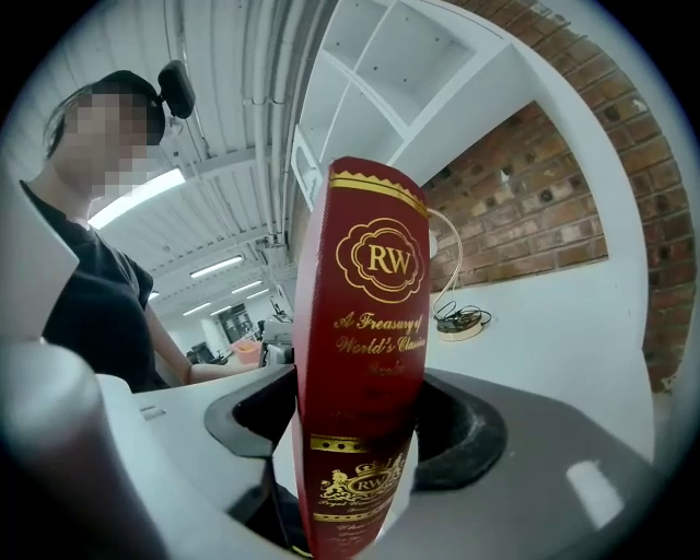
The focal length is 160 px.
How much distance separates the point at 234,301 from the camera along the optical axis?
11.936ft

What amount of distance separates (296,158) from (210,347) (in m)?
4.73

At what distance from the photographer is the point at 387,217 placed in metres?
0.07

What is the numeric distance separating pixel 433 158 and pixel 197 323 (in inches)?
205.38

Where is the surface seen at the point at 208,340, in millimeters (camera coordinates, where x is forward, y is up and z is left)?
(3356, -1465, 3572)

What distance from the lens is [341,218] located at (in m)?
0.07

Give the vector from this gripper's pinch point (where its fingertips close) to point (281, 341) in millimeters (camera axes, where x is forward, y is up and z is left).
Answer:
(145, -43, 103)

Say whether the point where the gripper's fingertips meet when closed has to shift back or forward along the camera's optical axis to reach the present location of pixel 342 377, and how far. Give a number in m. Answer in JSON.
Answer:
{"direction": "back", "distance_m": 0.039}

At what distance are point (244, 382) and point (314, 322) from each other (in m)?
0.05

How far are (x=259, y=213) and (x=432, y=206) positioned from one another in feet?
10.53

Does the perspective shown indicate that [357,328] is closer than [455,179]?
Yes

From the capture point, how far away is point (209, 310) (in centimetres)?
342.7

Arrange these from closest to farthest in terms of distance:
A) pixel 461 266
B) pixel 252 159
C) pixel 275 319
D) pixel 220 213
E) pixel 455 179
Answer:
pixel 275 319 < pixel 455 179 < pixel 461 266 < pixel 252 159 < pixel 220 213

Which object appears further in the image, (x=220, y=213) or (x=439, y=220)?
(x=220, y=213)

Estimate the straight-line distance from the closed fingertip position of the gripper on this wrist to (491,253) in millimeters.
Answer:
649

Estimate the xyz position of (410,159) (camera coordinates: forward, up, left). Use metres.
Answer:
(0.359, 0.322, -0.160)

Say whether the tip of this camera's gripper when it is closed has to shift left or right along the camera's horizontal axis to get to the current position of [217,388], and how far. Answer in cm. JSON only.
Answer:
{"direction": "left", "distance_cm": 5.5}

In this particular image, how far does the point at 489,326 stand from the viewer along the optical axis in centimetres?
37.1

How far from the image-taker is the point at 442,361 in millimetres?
367

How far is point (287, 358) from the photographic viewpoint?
0.15m

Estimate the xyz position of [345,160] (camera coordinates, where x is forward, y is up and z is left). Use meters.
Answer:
(0.072, 0.062, 0.002)

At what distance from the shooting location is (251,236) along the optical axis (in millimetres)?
3252

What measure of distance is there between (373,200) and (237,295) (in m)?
4.55

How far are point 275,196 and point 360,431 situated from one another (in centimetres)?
261.4

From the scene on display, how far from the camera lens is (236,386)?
2.54 inches

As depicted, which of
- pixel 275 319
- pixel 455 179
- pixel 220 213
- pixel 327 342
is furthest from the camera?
pixel 220 213

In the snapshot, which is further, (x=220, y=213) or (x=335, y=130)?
(x=220, y=213)
